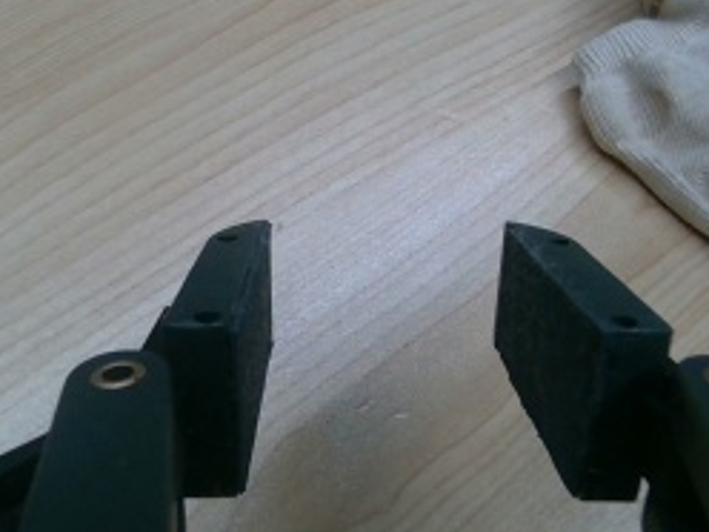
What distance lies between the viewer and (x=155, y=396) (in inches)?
2.58

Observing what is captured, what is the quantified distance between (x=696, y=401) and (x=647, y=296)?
90mm

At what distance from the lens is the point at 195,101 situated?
0.569 ft

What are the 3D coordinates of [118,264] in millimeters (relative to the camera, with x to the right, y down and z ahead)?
(-57, 0, 146)

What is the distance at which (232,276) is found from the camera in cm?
8.4

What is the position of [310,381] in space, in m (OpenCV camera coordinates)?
(-0.010, 0.025, 0.135)

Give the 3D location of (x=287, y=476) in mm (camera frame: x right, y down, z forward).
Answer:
(-14, 42, 125)

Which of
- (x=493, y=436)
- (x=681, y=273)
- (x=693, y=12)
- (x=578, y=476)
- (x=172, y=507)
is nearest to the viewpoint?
(x=172, y=507)

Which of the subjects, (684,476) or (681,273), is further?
(681,273)

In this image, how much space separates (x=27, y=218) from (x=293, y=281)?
70mm

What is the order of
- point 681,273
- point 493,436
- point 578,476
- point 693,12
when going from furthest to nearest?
point 693,12, point 681,273, point 493,436, point 578,476

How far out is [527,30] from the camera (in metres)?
0.194

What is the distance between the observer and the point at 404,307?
14.5 cm

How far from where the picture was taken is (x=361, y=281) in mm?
147

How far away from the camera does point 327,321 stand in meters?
0.142

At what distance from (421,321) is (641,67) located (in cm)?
9.9

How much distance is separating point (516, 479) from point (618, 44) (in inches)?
4.97

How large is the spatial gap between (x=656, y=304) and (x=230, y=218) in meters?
0.103

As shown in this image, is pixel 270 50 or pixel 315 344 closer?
pixel 315 344

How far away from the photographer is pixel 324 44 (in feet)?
0.615

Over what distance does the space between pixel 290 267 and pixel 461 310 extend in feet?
0.135

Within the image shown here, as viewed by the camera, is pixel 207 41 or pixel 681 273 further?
pixel 207 41

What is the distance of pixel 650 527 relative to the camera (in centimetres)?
7.1
